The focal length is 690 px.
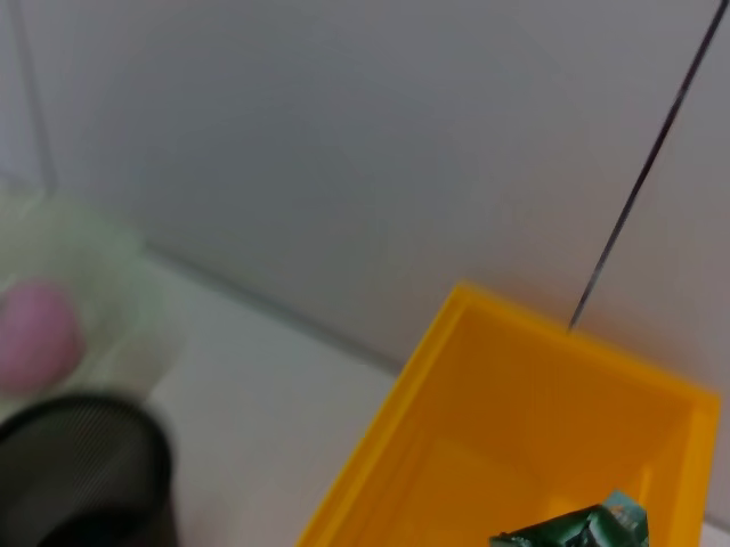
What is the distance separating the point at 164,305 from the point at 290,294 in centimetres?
8.8

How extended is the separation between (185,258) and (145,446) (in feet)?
0.789

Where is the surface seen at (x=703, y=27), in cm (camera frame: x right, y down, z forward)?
(13.2, -9.9, 27.9)

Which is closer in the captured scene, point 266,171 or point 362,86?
point 362,86

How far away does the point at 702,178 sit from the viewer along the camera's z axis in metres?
0.315

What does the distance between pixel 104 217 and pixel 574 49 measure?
0.372m

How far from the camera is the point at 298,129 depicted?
0.406m

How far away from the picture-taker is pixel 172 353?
1.517 feet

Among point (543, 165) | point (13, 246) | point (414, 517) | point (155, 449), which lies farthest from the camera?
point (13, 246)

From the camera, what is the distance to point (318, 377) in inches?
18.21

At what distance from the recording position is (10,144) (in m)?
0.554

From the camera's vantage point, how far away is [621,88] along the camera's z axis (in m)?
0.307

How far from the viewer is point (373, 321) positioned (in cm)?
47.3

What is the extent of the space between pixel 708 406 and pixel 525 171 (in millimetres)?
143

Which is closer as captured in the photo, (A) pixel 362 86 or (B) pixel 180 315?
(A) pixel 362 86

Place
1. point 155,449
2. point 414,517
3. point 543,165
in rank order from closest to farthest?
1. point 155,449
2. point 543,165
3. point 414,517

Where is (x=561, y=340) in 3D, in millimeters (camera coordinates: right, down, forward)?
(97, 33, 355)

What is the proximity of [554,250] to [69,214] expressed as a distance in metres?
0.333

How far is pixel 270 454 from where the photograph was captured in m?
0.418

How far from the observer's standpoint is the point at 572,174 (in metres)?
0.342

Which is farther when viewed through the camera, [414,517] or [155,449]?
[414,517]

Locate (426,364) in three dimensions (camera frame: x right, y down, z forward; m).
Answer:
(0.025, 0.042, 0.327)

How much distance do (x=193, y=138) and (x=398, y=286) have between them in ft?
0.540
